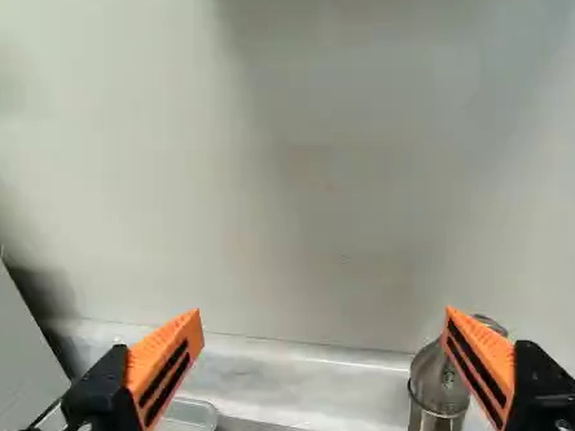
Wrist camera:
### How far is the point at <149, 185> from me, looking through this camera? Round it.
approx. 37 cm

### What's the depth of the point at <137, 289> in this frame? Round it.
approx. 43 cm

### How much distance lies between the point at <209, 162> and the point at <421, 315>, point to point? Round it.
approx. 28 cm

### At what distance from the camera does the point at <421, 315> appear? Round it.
approx. 32 cm

